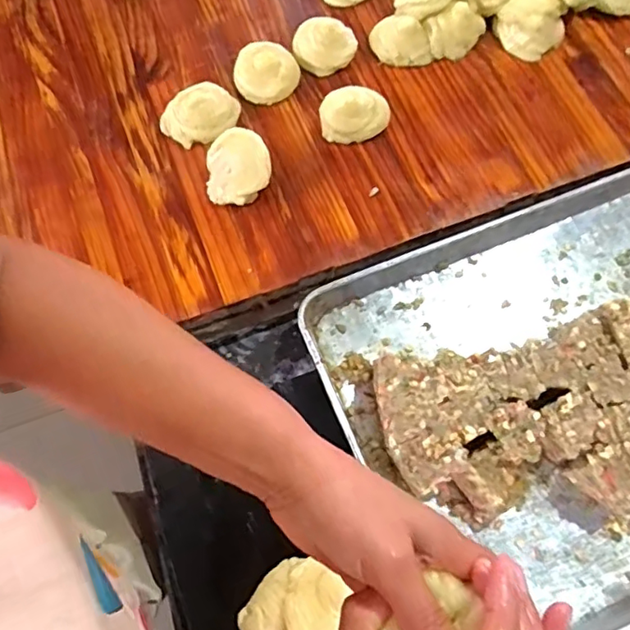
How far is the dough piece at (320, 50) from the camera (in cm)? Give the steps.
Opposite edges: (291, 46), (357, 46)
Physical span ≈ 8.3 cm
Span in pixels = 357 - 291 = 66 px
Focal length ≈ 570 px
Depth = focal length × physical span / span in pixels = 570 × 8.3 / 66 = 71.7 cm
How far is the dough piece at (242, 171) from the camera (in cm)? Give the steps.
Opposite edges: (237, 126), (237, 206)
Physical span ≈ 9.0 cm
Span in pixels = 206 - 126 = 80 px
Depth = focal length × physical span / span in pixels = 570 × 9.0 / 80 = 64.1 cm
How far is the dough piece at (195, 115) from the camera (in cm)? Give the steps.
Opposite edges: (166, 136), (229, 92)
Physical span ≈ 9.3 cm
Span in pixels = √((229 - 166)² + (136 - 92)²) = 77 px
Depth = focal length × physical span / span in pixels = 570 × 9.3 / 77 = 68.8 cm
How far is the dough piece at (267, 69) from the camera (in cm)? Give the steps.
Opposite edges: (232, 73), (301, 73)
Physical span ≈ 8.5 cm
Span in pixels = 301 - 232 = 69 px
Depth = focal length × physical span / span in pixels = 570 × 8.5 / 69 = 70.2 cm
